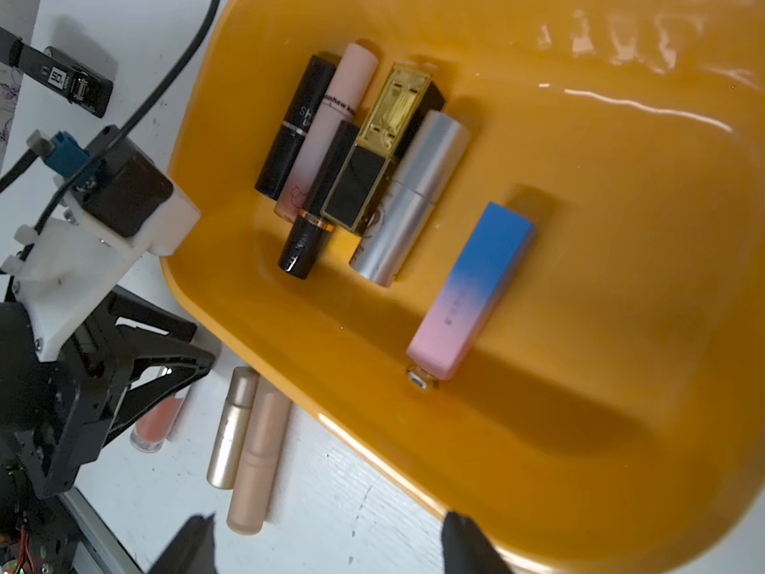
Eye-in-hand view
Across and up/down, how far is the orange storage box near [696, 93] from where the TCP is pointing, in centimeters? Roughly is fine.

right: 13, then up: 8

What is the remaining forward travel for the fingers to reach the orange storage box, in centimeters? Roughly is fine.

11

